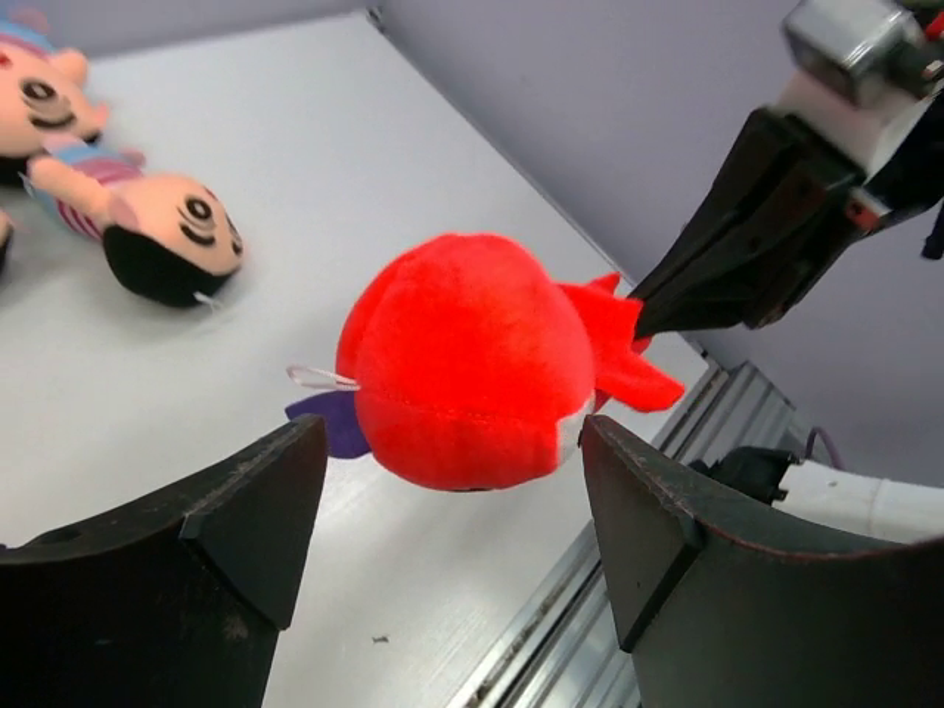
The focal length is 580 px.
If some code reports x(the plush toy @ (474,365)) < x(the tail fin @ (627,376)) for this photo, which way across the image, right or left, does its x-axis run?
right
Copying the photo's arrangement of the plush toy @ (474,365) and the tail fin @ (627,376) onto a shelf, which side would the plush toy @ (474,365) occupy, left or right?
left
